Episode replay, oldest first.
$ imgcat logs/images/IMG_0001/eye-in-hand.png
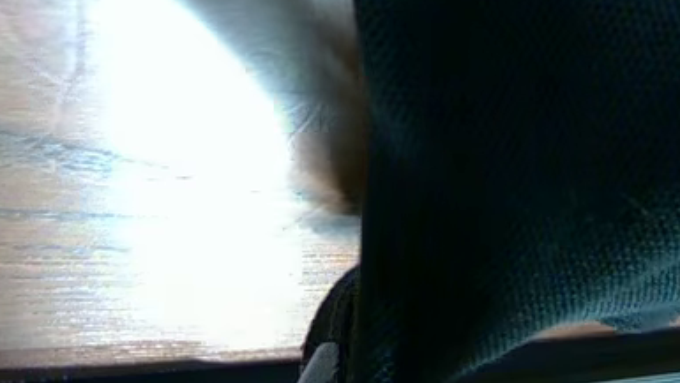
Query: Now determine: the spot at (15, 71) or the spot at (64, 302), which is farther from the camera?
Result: the spot at (64, 302)
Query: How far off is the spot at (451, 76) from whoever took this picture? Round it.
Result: 7 cm
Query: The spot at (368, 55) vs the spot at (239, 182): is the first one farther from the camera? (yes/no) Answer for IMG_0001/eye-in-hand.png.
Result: no
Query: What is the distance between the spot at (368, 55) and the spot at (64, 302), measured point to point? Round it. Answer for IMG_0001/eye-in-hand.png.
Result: 10 cm
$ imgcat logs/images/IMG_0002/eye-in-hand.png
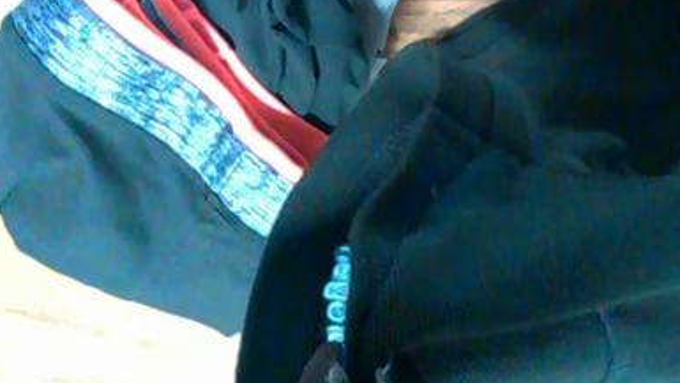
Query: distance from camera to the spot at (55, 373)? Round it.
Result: 55 cm
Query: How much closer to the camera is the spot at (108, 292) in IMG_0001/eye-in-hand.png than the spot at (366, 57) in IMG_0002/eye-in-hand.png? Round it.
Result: 15 cm
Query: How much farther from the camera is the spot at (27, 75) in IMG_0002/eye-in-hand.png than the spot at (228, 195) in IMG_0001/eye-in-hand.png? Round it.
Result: 17 cm
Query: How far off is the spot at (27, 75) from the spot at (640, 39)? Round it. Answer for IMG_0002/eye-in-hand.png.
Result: 29 cm
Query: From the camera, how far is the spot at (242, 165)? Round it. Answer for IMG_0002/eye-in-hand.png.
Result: 28 cm
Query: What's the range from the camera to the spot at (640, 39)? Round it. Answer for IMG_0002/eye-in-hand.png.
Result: 27 cm
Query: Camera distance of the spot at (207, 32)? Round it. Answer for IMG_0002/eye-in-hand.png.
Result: 28 cm
